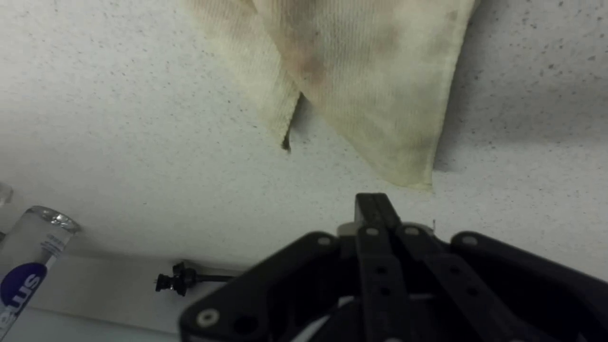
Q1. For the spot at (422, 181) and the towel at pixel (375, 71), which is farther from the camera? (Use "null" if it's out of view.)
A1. spot at (422, 181)

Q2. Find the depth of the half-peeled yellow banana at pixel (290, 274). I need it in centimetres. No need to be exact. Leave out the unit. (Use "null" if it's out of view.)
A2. null

